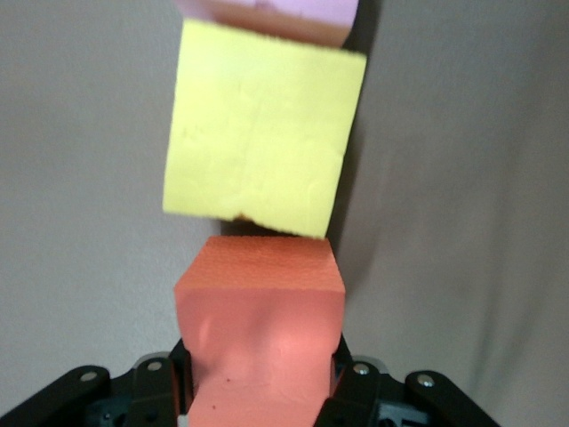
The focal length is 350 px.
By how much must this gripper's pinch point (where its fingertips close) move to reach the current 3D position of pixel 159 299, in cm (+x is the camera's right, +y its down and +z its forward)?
(-6.0, -1.7, 2.5)

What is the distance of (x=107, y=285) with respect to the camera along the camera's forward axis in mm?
187

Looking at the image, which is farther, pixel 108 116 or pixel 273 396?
pixel 108 116

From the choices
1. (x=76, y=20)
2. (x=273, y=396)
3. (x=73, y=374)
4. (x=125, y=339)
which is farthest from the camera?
(x=125, y=339)

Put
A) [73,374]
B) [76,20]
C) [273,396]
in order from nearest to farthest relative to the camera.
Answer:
[73,374] < [273,396] < [76,20]

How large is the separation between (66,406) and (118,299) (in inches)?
3.95

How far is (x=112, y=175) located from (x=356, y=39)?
135 millimetres

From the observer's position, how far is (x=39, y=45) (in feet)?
0.520

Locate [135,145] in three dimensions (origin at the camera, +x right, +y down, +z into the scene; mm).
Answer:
(-75, -36, 169)

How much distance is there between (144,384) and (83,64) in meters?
0.145

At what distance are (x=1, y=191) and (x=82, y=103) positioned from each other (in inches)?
2.52

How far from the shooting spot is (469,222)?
179 mm

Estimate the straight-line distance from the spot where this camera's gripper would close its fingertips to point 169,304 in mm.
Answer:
62

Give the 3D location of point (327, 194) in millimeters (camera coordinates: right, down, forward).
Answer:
(14, -8, 120)

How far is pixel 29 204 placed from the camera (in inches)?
6.95

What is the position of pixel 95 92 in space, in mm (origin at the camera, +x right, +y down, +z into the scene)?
(-92, -60, 163)

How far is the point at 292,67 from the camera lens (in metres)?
0.110

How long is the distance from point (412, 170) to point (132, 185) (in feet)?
0.463

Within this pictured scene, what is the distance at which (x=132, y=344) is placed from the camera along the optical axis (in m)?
0.196

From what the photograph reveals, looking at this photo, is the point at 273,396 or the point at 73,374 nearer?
the point at 73,374

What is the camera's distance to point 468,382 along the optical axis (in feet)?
0.662

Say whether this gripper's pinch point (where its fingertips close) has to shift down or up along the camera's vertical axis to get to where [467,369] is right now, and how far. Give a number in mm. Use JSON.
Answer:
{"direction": "down", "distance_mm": 27}

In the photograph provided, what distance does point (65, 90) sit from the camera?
16.3cm

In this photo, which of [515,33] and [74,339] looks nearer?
[515,33]

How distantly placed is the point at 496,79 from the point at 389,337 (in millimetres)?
143

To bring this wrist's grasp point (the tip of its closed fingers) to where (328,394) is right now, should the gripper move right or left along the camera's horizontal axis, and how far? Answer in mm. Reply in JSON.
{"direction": "right", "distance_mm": 26}

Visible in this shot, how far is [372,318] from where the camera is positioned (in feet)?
0.629
